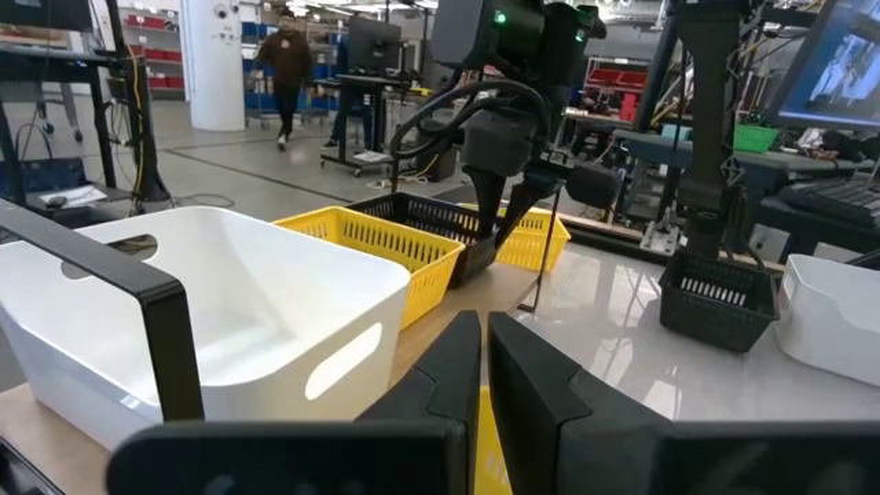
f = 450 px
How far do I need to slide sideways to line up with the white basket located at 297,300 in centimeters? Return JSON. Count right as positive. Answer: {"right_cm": -12}
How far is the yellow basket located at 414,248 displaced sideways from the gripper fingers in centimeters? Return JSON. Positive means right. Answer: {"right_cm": -4}
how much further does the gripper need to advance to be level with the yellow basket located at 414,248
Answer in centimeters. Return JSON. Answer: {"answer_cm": 35}
